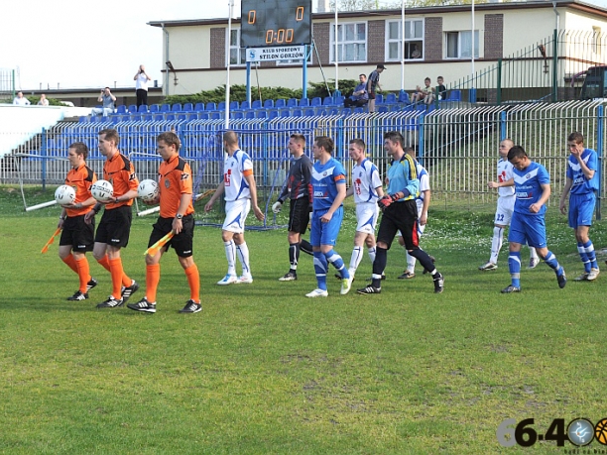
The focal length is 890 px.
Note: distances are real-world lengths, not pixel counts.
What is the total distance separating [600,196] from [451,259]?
18.1 feet

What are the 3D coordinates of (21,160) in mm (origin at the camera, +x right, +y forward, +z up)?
(-9165, 28679, 2191)

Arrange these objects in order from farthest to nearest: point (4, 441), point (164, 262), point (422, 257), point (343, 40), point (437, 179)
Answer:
point (343, 40) → point (437, 179) → point (164, 262) → point (422, 257) → point (4, 441)

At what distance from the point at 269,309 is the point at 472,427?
448 cm

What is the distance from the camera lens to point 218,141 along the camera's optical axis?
72.5ft

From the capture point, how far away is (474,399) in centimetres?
627

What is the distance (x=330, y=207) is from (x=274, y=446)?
5549 mm

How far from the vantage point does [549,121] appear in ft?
63.9

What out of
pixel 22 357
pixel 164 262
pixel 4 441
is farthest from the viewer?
pixel 164 262

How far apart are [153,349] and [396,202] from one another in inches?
159

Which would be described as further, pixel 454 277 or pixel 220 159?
pixel 220 159

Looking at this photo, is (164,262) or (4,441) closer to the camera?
(4,441)

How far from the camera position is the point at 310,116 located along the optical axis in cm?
2489

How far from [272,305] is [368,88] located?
17.3 meters

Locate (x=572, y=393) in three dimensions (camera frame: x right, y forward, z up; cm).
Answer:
(194, 638, -119)

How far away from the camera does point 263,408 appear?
6.11 metres

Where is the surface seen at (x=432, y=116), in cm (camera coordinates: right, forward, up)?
(312, 2135, 268)

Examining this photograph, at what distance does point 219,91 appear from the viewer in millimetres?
39909

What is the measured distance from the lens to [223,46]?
43189 mm

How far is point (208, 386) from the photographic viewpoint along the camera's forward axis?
263 inches

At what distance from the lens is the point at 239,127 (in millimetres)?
24409

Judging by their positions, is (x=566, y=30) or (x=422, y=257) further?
(x=566, y=30)

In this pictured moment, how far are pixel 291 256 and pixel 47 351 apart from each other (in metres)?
5.16
